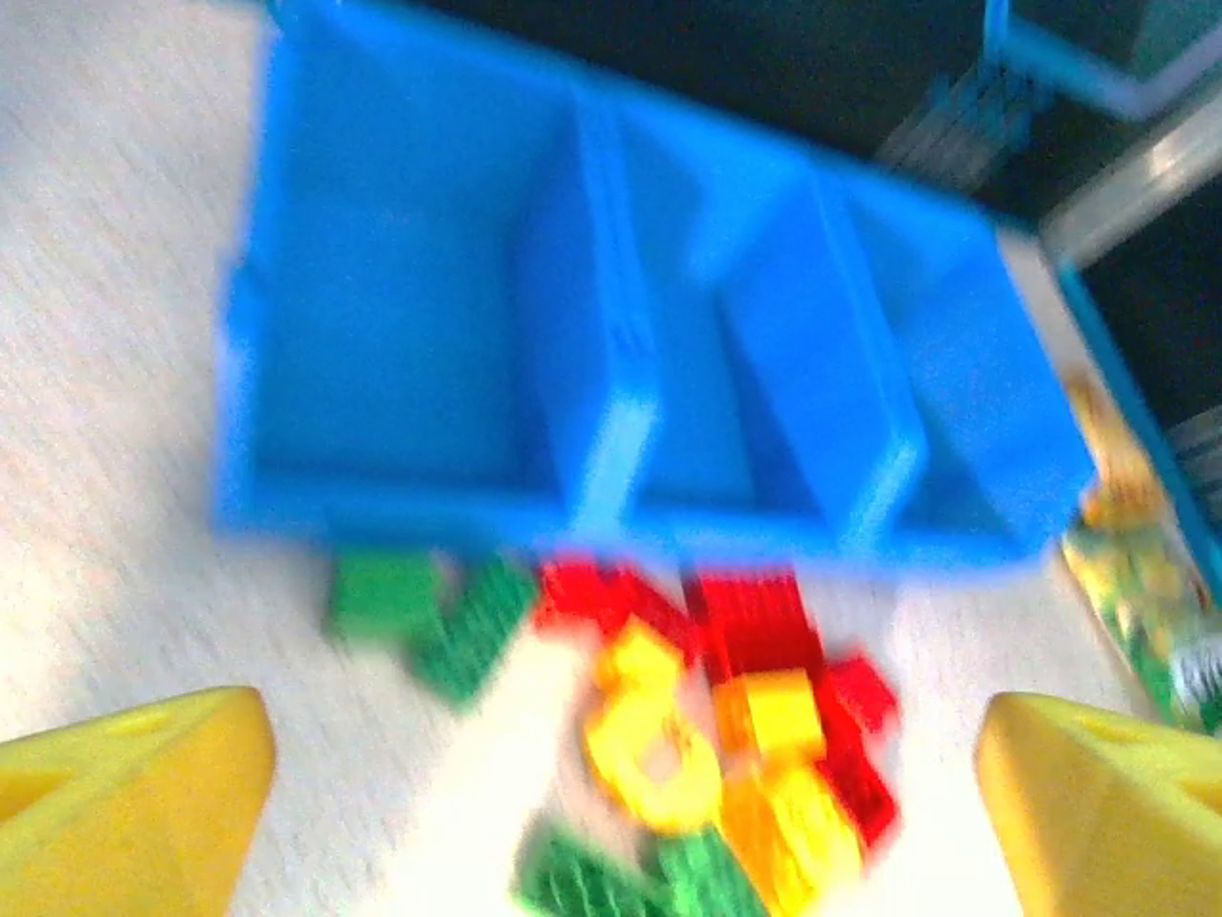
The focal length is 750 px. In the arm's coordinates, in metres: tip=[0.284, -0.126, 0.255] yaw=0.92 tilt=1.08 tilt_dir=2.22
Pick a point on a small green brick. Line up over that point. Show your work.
Small green brick: at (384, 593)
Going straight down, the gripper lands at: (334, 841)
Offset right in the image ≈ -0.001 m
Offset up in the image ≈ 0.089 m
Image right, in the arm's axes = (cos(yaw), sin(yaw)) = (cos(0.92), sin(0.92)) = (0.606, 0.796)
Image up, in the arm's axes = (-sin(yaw), cos(yaw)) = (-0.796, 0.606)
Move = offset right * image right + offset up * image up = -0.001 * (0.606, 0.796) + 0.089 * (-0.796, 0.606) = (-0.071, 0.053) m
Goal = tip + move = (0.284, -0.126) + (-0.071, 0.053) = (0.213, -0.073) m
Distance to move = sqrt((-0.071)^2 + 0.053^2) = 0.089 m
Lined up to begin with (within 0.02 m)? 0.089 >= 0.02, so no
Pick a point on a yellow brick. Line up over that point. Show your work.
Yellow brick: at (766, 707)
Going straight down, the gripper lands at: (334, 841)
Offset right in the image ≈ 0.183 m
Offset up in the image ≈ 0.063 m
Image right, in the arm's axes = (cos(yaw), sin(yaw)) = (cos(0.92), sin(0.92)) = (0.606, 0.796)
Image up, in the arm's axes = (-sin(yaw), cos(yaw)) = (-0.796, 0.606)
Move = offset right * image right + offset up * image up = 0.183 * (0.606, 0.796) + 0.063 * (-0.796, 0.606) = (0.061, 0.184) m
Goal = tip + move = (0.284, -0.126) + (0.061, 0.184) = (0.345, 0.058) m
Distance to move = sqrt(0.061^2 + 0.184^2) = 0.194 m
Lined up to begin with (within 0.02 m)? 0.194 >= 0.02, so no
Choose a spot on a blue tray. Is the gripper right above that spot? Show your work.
Blue tray: at (554, 306)
Going straight down, the gripper lands at: (334, 841)
Offset right in the image ≈ 0.051 m
Offset up in the image ≈ 0.237 m
Image right, in the arm's axes = (cos(yaw), sin(yaw)) = (cos(0.92), sin(0.92)) = (0.606, 0.796)
Image up, in the arm's axes = (-sin(yaw), cos(yaw)) = (-0.796, 0.606)
Move = offset right * image right + offset up * image up = 0.051 * (0.606, 0.796) + 0.237 * (-0.796, 0.606) = (-0.158, 0.184) m
Goal = tip + move = (0.284, -0.126) + (-0.158, 0.184) = (0.126, 0.058) m
Distance to move = sqrt((-0.158)^2 + 0.184^2) = 0.243 m
Lined up (within 0.02 m)? 0.243 >= 0.02, so no
